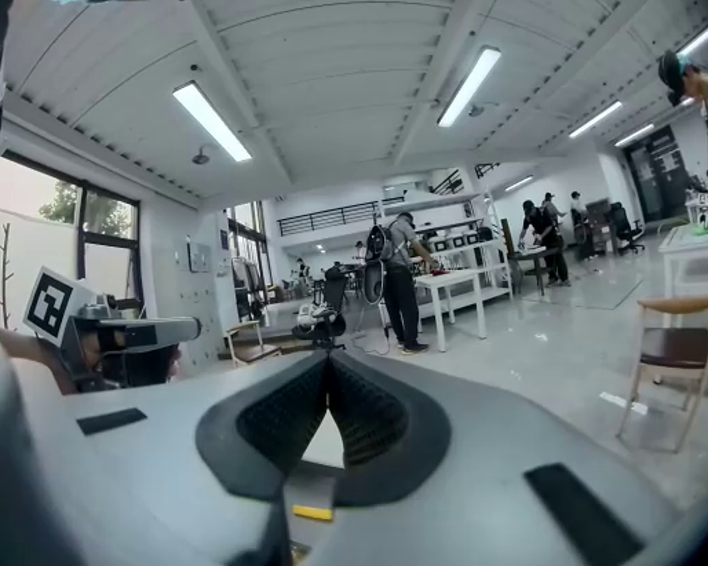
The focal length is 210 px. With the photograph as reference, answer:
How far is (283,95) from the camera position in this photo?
1539 mm

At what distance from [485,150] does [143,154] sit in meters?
5.82

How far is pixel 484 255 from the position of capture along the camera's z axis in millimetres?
3693

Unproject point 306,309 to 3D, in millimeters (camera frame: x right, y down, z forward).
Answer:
(-529, 302, 2311)

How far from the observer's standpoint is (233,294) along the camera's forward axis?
144.49 inches

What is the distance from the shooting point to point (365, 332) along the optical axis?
3358 mm

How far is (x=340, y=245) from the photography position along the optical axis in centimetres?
443.7

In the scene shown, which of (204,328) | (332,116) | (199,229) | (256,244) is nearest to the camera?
(332,116)

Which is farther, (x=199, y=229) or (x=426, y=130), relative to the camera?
(x=199, y=229)

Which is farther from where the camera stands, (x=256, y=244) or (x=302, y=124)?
(x=256, y=244)

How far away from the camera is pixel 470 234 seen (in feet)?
10.47

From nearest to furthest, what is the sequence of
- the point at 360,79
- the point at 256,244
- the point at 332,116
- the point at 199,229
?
1. the point at 360,79
2. the point at 332,116
3. the point at 199,229
4. the point at 256,244

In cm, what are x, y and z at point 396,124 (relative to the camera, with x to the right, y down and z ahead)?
(67.1, -222.6, 246.9)

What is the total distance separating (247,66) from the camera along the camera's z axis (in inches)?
41.77

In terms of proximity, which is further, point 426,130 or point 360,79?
point 426,130

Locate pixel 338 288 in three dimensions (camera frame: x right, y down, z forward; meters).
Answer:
(-0.190, 0.069, 2.532)

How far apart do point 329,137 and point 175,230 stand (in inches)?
115.52

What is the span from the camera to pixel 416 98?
6.273 feet

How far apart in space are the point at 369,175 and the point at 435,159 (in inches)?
52.41

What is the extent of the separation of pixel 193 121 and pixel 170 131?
340 millimetres

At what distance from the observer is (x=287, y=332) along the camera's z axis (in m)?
3.21

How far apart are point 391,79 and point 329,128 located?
1.03 meters

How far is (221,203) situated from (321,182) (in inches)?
78.91
